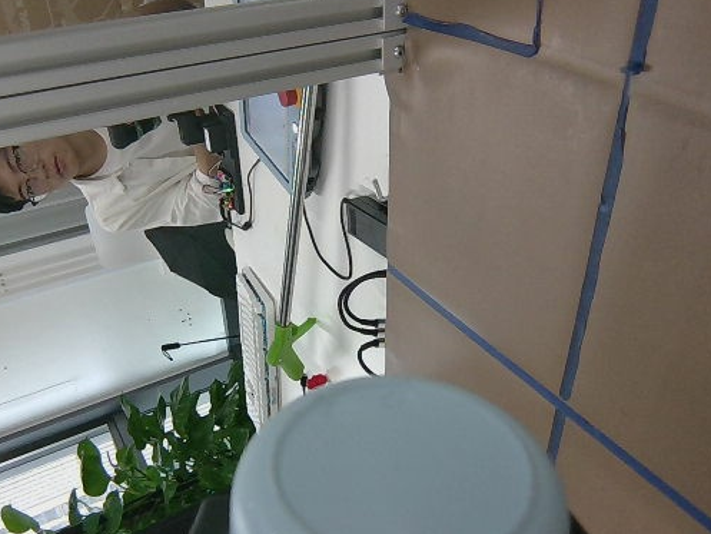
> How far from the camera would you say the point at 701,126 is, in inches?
Approximately 13.9 inches
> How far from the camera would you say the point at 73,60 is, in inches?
Approximately 16.3 inches
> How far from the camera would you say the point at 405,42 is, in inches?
Approximately 21.0 inches
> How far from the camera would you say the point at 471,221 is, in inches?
Approximately 21.3 inches
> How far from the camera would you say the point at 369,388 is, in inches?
Approximately 5.1 inches
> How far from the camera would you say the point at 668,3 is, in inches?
Approximately 13.8 inches
